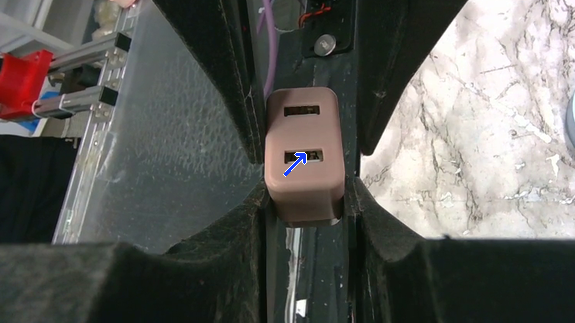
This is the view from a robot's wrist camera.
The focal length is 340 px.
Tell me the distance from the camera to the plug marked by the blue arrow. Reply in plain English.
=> Close to 11.1 cm.
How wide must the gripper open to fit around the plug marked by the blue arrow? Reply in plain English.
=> The plug marked by the blue arrow: about 2.5 cm.
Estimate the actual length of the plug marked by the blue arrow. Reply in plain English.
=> close to 4.9 cm
